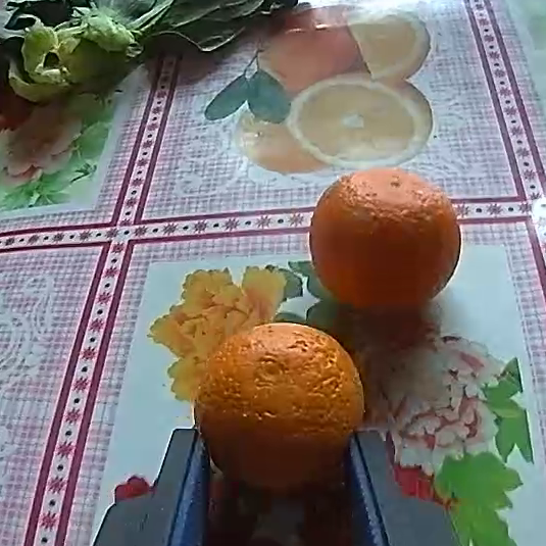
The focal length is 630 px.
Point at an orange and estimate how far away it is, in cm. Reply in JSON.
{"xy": [281, 392], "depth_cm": 11.3}
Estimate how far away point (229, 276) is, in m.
0.171
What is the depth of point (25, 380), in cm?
16.0
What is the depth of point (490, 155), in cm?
18.1
